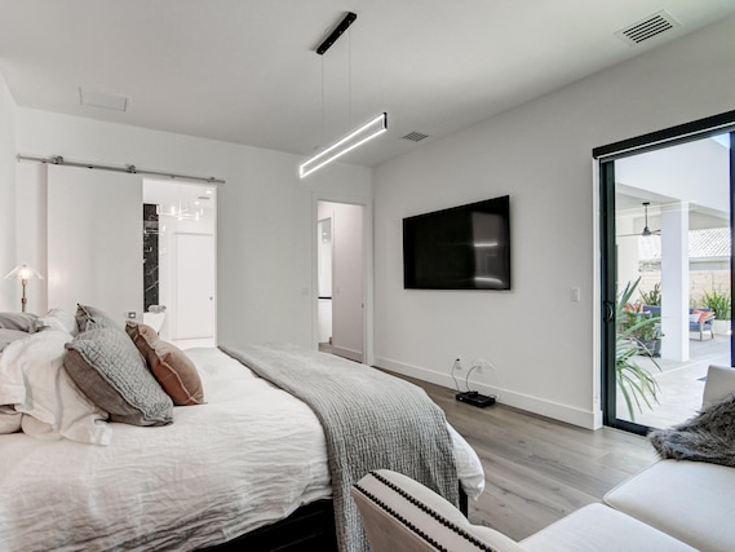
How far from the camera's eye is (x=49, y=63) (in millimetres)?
2803

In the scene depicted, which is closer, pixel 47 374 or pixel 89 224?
pixel 47 374

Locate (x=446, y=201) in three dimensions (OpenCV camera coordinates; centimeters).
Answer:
(89, -85, 454)

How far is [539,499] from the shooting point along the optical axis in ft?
7.19

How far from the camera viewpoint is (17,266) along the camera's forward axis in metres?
3.22

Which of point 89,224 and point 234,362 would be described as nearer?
point 234,362

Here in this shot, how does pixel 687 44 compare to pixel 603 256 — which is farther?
pixel 603 256

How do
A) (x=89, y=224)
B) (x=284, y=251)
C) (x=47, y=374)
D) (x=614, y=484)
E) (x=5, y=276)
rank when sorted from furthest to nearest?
(x=284, y=251), (x=89, y=224), (x=5, y=276), (x=614, y=484), (x=47, y=374)

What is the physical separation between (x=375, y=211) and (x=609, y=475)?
160 inches

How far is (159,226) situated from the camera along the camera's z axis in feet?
24.0

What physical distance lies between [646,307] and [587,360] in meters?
0.61

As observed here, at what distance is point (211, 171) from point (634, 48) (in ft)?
13.1

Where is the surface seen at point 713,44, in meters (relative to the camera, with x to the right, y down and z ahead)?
(2.19, -1.47, 2.59)

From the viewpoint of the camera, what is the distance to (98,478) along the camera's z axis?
1.16m

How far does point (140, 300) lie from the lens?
157 inches

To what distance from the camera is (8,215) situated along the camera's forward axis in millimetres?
3207

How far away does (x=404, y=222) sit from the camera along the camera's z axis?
5069mm

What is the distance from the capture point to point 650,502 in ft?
4.67

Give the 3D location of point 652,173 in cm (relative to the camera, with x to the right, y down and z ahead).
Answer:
(221, -79, 315)

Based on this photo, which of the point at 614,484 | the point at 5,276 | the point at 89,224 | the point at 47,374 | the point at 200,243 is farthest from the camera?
the point at 200,243

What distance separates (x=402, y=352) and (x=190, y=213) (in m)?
5.12

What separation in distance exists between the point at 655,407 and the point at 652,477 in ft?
6.29

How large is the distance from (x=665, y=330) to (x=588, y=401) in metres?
0.79
